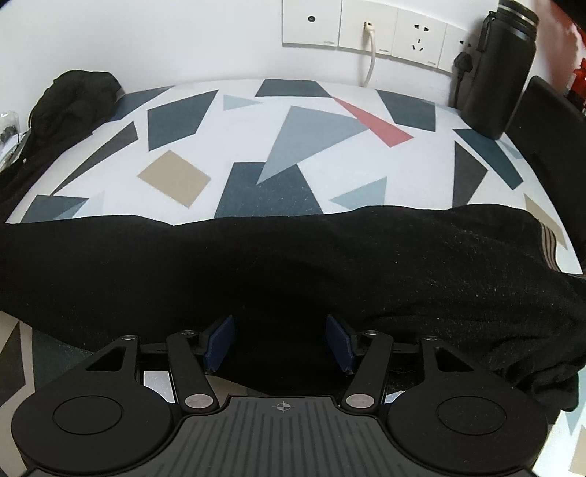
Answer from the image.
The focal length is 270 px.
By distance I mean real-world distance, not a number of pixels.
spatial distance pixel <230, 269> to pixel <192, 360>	7.6 cm
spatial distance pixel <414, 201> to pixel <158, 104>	38.0 cm
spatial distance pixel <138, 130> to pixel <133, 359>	33.9 cm
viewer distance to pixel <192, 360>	7.7 cm
